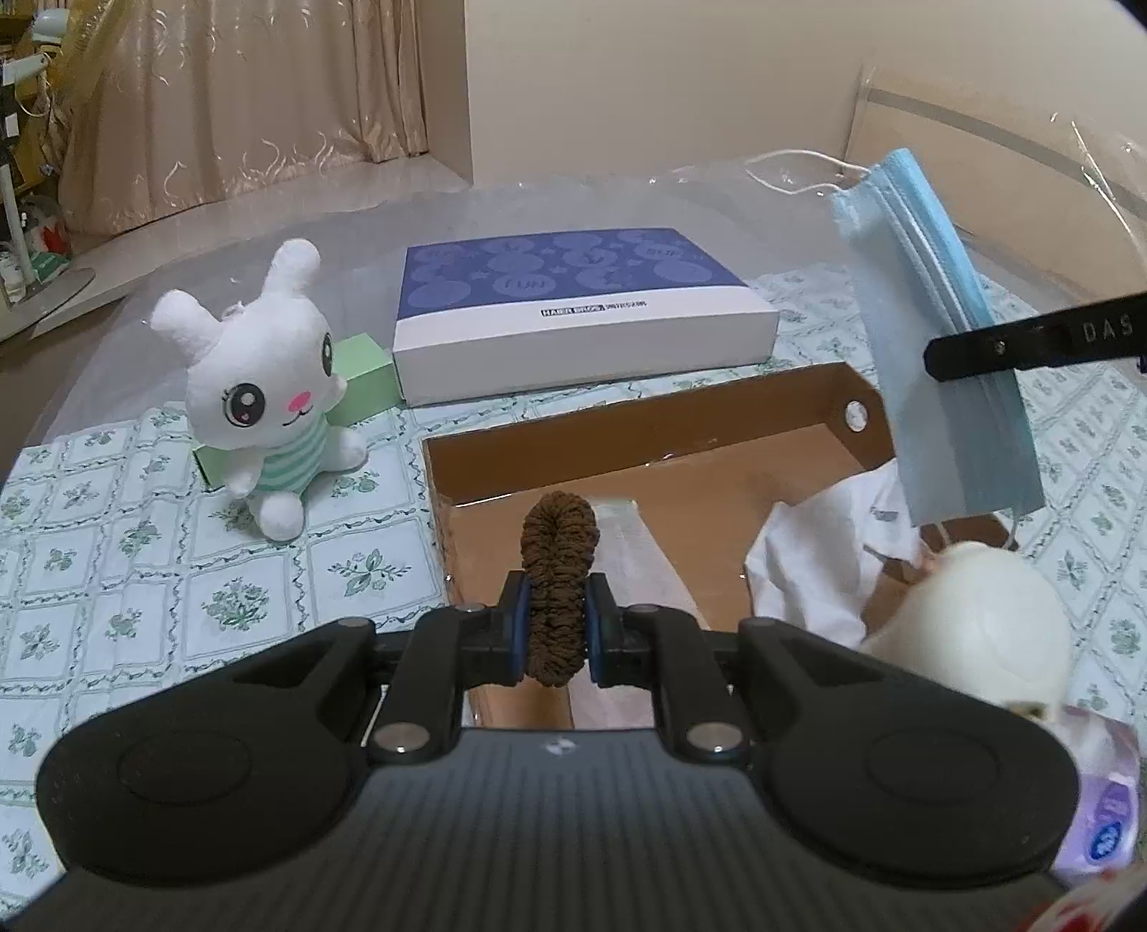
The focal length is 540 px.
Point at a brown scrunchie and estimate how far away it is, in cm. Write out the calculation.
Pixel: (559, 529)
Edge pixels: (542, 683), (565, 492)
Span in pixels = sqrt((565 - 542)^2 + (683 - 492)^2) = 192 px
Physical span: about 5.0 cm
Depth = focal length * physical span / span in pixels = 540 * 5.0 / 192 = 14.1 cm
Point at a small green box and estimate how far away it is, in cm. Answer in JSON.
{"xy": [364, 363], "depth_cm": 43.8}
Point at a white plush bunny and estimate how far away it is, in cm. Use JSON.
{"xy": [264, 386], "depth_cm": 28.6}
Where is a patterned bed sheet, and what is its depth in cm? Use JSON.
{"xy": [137, 581], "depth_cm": 29.7}
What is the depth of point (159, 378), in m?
0.500
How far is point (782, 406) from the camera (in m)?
0.401
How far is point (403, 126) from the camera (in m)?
1.487
